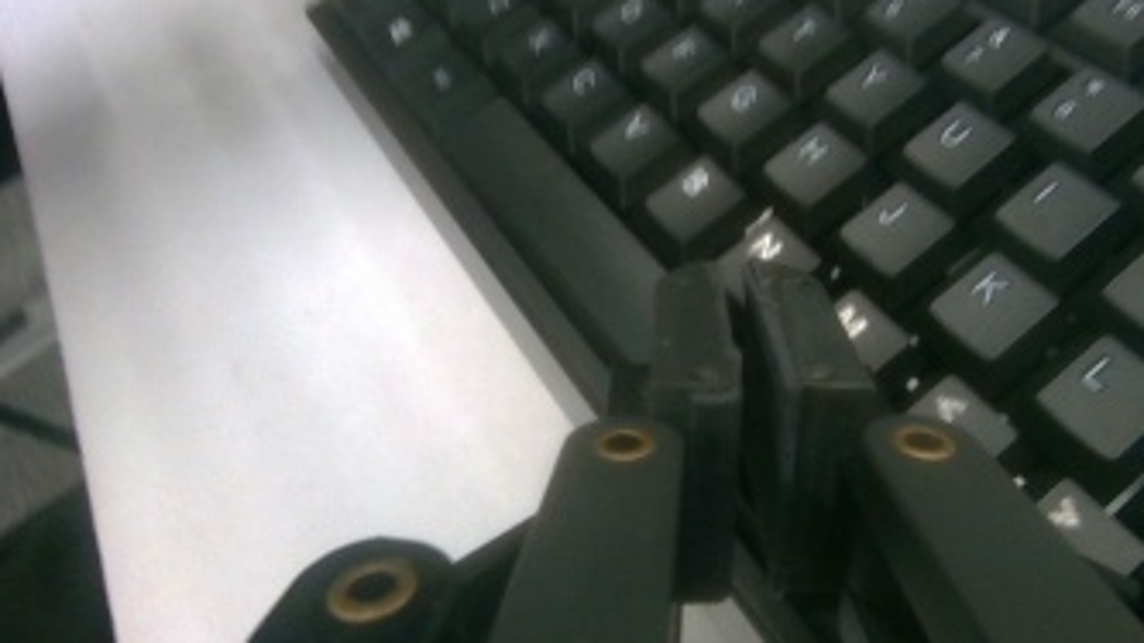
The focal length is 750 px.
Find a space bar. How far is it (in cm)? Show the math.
Position in the image: (589, 259)
Edge pixels: (526, 260), (599, 202)
Apparent span = sqrt((599 - 526)^2 + (260 - 202)^2) = 93 px
Actual span: about 1.7 cm
Depth = focal length * actual span / apparent span = 750 * 1.7 / 93 = 13.7 cm
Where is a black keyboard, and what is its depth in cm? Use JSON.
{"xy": [730, 63], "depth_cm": 14.6}
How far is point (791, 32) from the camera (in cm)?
14.5
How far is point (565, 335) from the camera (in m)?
0.128
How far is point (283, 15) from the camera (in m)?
0.223
